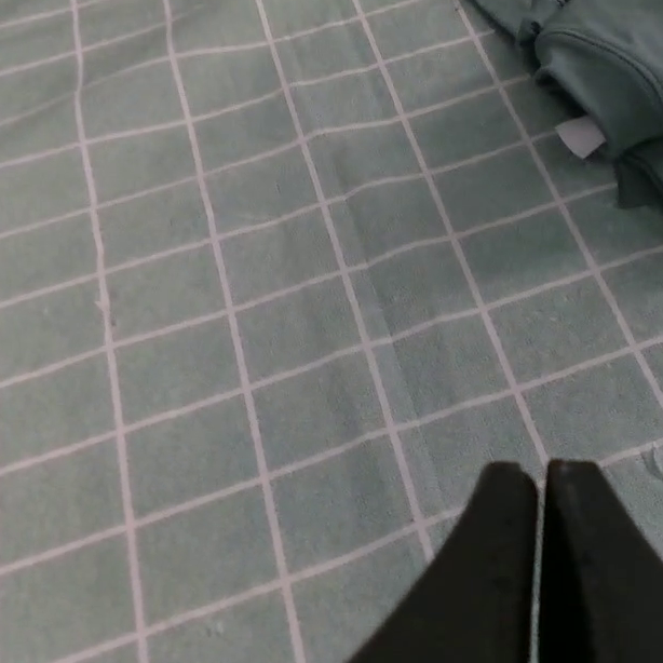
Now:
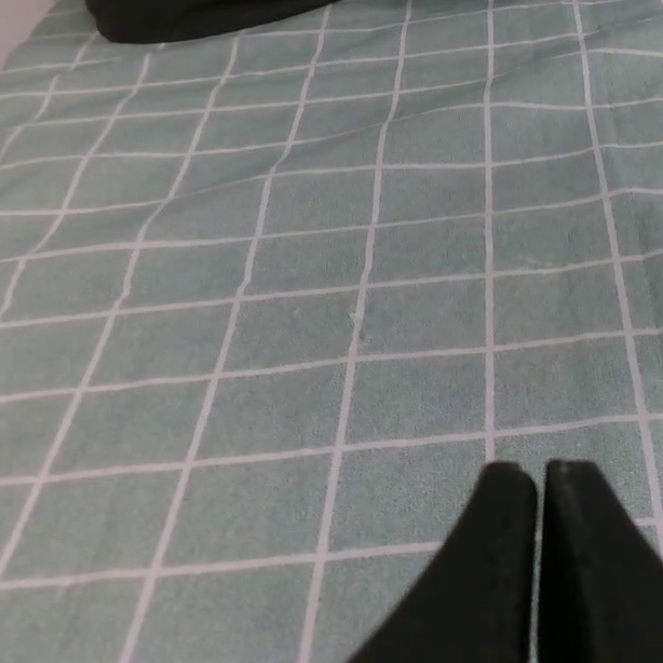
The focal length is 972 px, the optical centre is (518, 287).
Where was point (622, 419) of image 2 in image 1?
[351, 350]
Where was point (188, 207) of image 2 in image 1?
out of view
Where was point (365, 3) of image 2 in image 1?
out of view
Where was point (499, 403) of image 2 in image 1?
[248, 359]
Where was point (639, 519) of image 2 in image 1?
[376, 431]
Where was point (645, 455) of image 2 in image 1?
[372, 377]
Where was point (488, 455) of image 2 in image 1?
[248, 406]
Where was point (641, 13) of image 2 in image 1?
out of view
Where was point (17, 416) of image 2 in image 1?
out of view
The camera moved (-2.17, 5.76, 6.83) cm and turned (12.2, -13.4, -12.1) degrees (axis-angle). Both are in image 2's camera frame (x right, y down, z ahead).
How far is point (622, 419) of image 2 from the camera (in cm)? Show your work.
Match in image 1: (351, 350)
Lens distortion: small
Without the rotation = (351, 350) rotated by (-12.2, 13.4, 12.1) degrees = (545, 547)
Parallax in y = 547 - 419 = 128 px
Pixels from centre = 547 - 287 = 260 px
Depth = (focal length · move down - pixels from centre · move ahead) / parallax = (972 · 5.76 - 260 · 6.83) / 128 = (5598.72 - 1775.8) / 128 = 3822.92 / 128 = 29.9 cm
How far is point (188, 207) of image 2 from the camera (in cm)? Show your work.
Match in image 1: out of view, so can't triangulate
Estimated depth ≈ 41.7 cm
